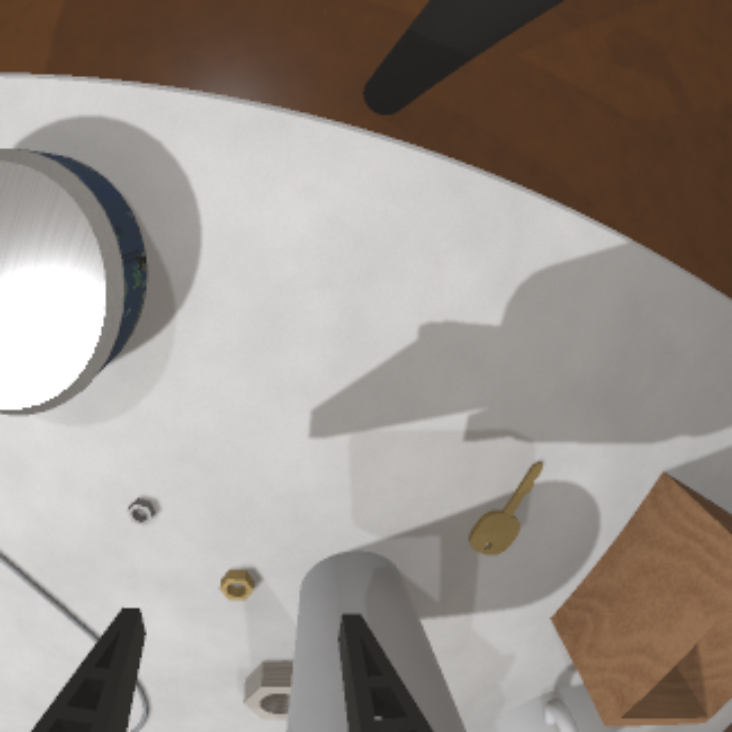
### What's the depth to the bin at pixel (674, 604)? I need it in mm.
Roughly 180 millimeters.

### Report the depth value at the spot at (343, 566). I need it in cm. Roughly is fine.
Roughly 20 centimeters.

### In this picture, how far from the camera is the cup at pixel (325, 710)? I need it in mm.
Roughly 128 millimeters.

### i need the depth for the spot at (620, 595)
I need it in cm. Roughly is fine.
Roughly 21 centimeters.

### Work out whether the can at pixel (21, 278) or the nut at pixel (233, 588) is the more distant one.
The nut.

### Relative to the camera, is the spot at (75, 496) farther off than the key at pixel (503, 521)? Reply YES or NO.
NO.

